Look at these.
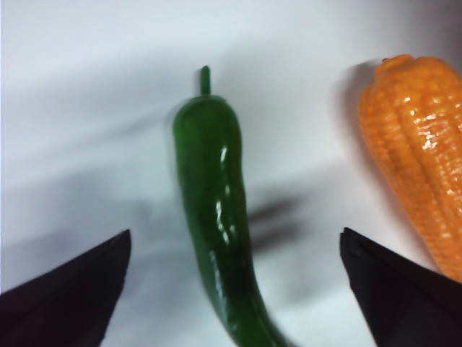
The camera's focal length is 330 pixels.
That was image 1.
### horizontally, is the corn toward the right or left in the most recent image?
right

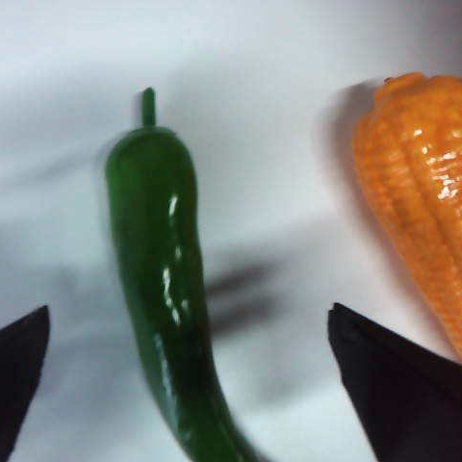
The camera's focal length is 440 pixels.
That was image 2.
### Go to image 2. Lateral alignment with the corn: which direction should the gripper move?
right

